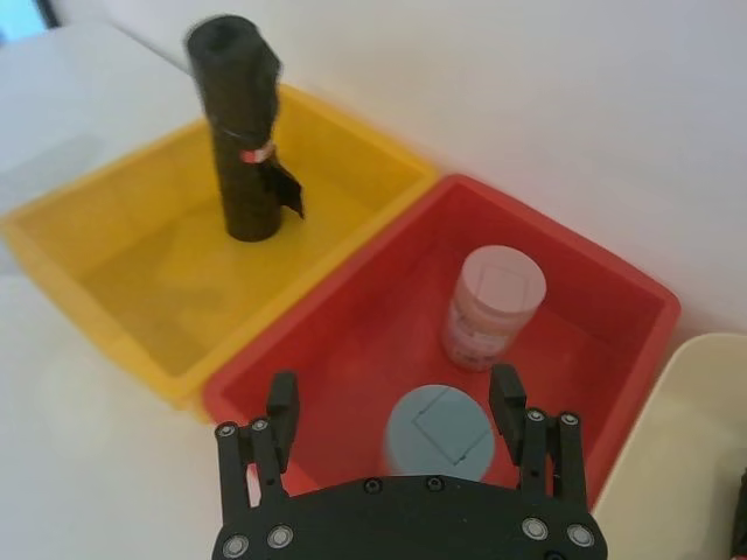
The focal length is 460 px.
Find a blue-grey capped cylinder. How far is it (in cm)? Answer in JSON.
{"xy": [441, 431], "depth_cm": 20.7}
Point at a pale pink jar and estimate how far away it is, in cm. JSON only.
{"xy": [496, 303], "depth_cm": 25.7}
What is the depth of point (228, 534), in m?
0.102
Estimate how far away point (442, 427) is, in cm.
20.8
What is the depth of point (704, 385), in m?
0.290
